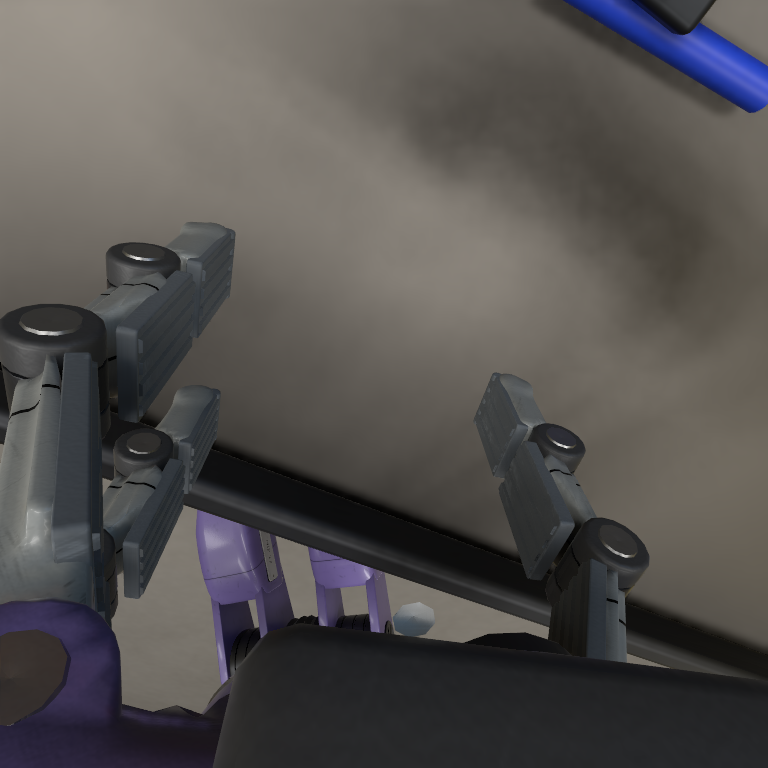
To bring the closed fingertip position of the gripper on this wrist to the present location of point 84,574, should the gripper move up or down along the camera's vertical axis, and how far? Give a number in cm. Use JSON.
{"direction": "down", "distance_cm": 1.6}

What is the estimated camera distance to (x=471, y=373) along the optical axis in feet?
1.05

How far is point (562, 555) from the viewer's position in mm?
125

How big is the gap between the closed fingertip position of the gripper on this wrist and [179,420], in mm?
53

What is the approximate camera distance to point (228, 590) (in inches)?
32.09

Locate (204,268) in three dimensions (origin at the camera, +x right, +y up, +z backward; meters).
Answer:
(-0.042, 0.027, -0.119)

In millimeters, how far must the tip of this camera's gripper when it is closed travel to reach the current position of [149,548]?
68

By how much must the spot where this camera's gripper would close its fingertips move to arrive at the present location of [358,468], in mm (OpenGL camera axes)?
(-11, -58, -222)

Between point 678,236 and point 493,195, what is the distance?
100 millimetres

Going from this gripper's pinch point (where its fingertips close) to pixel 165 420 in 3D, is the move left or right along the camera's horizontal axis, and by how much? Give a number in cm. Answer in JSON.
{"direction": "left", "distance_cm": 5.7}

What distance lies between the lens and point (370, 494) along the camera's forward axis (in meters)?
0.39

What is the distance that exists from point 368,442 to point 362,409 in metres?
0.03

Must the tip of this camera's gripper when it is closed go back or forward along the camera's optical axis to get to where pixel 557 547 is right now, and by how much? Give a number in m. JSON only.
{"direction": "back", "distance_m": 0.037}

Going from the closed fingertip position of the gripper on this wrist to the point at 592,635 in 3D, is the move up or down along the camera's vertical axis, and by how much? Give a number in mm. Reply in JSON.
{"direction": "down", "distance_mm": 40}

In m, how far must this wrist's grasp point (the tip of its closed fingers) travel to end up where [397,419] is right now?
0.19

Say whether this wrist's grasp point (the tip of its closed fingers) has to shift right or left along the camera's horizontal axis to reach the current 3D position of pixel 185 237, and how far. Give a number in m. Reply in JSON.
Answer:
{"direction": "left", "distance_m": 0.042}

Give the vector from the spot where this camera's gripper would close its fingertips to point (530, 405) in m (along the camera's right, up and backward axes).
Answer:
(0.052, -0.002, 0.000)

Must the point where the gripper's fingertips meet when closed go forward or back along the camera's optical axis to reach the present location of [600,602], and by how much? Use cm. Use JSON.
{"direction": "back", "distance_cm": 5.8}

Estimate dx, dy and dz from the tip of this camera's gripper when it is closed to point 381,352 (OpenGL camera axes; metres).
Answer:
(0.006, 0.023, -0.159)

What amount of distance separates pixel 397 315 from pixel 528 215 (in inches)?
3.47
